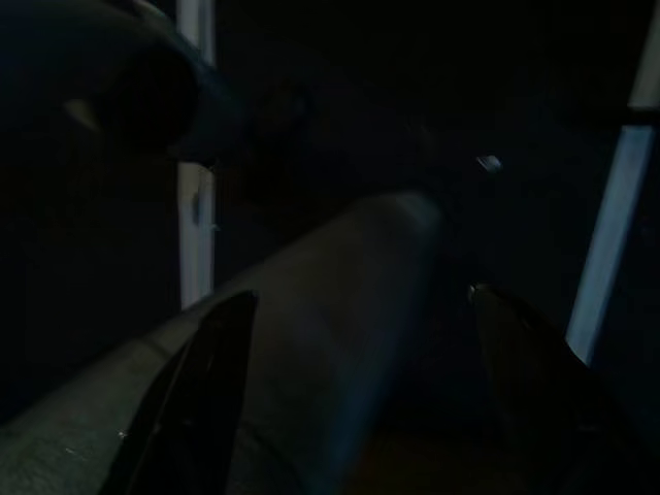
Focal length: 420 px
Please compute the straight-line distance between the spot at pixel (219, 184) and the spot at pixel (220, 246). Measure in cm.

9.8 cm

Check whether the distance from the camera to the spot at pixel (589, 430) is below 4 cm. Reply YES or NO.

NO

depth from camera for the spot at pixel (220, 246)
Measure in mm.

655 mm

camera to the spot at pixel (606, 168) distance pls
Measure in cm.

55.8 cm

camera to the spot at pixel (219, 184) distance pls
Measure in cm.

63.6 cm

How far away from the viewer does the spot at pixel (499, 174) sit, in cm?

57.7 cm

